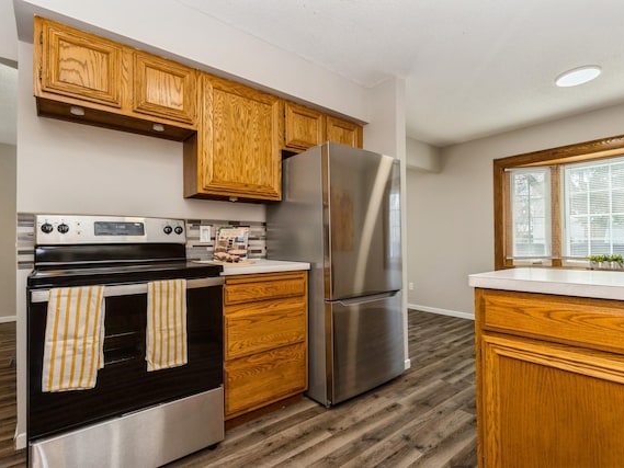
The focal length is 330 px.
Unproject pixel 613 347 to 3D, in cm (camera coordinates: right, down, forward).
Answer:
(88, 33, 95)

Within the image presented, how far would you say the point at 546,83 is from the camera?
9.55 feet

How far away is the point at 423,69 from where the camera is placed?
8.75ft

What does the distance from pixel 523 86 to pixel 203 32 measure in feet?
9.05

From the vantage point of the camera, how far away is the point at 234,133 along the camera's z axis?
7.12 feet

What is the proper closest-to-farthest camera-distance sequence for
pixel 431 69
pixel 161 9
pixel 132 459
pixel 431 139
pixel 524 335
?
1. pixel 524 335
2. pixel 132 459
3. pixel 161 9
4. pixel 431 69
5. pixel 431 139

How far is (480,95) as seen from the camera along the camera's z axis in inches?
124

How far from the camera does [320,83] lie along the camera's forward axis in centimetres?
261

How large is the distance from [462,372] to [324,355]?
1.33 meters

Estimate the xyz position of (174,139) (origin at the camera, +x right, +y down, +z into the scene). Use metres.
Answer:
(-0.92, -0.63, 2.19)

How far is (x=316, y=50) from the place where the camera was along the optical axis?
2420 mm

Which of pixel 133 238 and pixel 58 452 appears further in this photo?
pixel 133 238

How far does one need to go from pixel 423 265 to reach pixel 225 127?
3847mm

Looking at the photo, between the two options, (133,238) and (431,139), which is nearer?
(133,238)

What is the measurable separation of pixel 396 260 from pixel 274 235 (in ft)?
3.16

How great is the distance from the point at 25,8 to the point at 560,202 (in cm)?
486

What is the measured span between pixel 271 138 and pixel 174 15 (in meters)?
0.89

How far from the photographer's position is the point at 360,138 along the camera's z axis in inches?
117

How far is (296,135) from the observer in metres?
2.51

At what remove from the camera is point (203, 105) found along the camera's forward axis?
205 cm

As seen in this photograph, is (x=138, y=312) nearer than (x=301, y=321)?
Yes

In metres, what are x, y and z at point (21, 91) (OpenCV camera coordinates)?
(-1.54, -0.75, 1.74)

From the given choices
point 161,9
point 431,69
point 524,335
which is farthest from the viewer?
point 431,69
